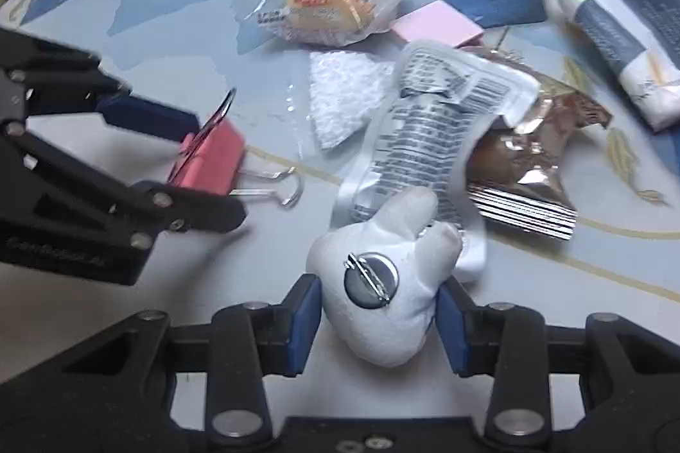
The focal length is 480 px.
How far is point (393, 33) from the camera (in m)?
0.277
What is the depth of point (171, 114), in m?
0.225
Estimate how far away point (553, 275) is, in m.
0.196
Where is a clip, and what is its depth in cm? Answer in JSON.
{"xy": [211, 153], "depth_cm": 21.2}
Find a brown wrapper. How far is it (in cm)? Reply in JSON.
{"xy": [526, 146], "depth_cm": 19.0}
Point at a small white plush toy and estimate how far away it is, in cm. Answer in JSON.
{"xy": [383, 282], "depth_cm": 13.3}
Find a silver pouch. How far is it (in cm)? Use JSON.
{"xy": [428, 134], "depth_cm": 19.5}
